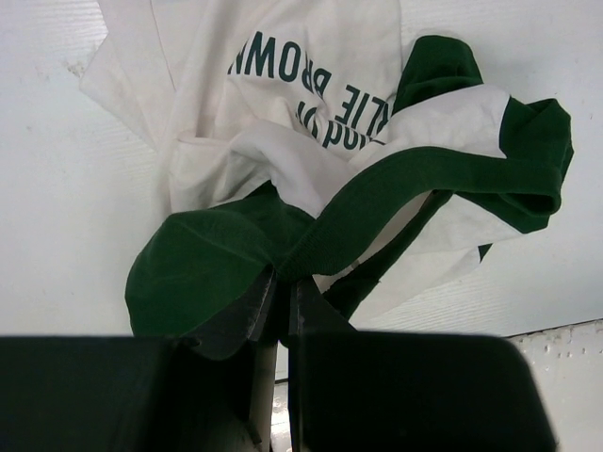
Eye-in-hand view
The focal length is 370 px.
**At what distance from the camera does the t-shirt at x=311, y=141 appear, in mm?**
Around 246 mm.

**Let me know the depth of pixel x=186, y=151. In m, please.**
Somewhere near 0.279 m.

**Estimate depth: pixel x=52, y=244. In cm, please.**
I'd estimate 32.4 cm.

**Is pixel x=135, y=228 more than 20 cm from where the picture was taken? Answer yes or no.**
yes

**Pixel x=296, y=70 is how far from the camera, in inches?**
Maybe 10.1 in.

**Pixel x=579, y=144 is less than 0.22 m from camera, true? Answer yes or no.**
no

